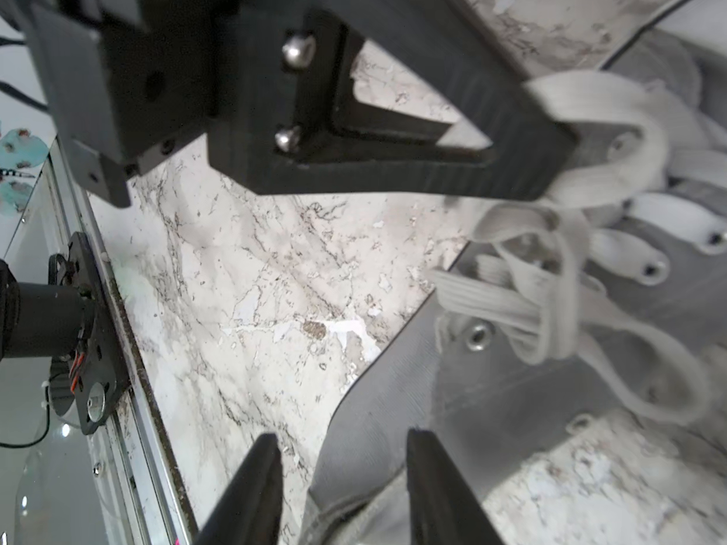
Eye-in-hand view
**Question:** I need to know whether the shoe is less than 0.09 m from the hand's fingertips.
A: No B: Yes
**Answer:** A

